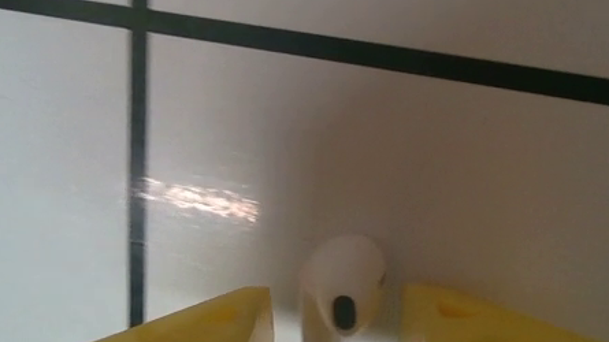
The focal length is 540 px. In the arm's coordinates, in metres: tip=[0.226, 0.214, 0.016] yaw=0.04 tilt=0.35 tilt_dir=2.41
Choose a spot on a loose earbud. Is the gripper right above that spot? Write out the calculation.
Loose earbud: pixel (341, 293)
Going straight down, the gripper lands at: (335, 313)
Error right in the image ~ 0.002 m
Error up in the image ~ 0.007 m
Image right, in the arm's axes = (cos(yaw), sin(yaw)) = (cos(0.04), sin(0.04)) = (0.999, 0.040)
Image up, in the arm's axes = (-sin(yaw), cos(yaw)) = (-0.040, 0.999)
Move = error right * image right + error up * image up = 0.002 * (0.999, 0.040) + 0.007 * (-0.040, 0.999) = (0.002, 0.007) m
Target = tip + move = (0.226, 0.214) + (0.002, 0.007) = (0.228, 0.221) m
Length of the move = sqrt(0.002**2 + 0.007**2) = 0.007 m
Lined up (within 0.02 m)? 0.007 < 0.02, so yes
